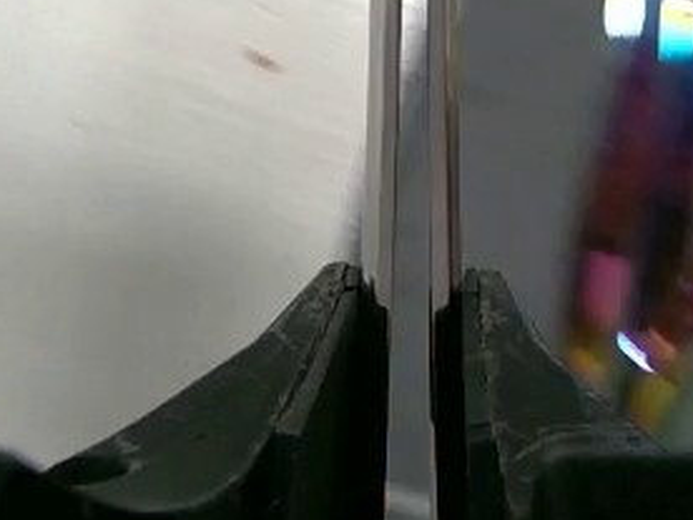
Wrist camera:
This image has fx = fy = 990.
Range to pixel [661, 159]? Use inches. 11.1 inches
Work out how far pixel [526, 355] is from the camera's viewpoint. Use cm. 10.7 centimetres
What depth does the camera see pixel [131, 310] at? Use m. 0.286 metres
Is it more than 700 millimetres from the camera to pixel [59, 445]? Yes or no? No
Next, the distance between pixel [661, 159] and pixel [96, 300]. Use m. 0.166 metres
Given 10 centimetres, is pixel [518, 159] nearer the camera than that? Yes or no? No
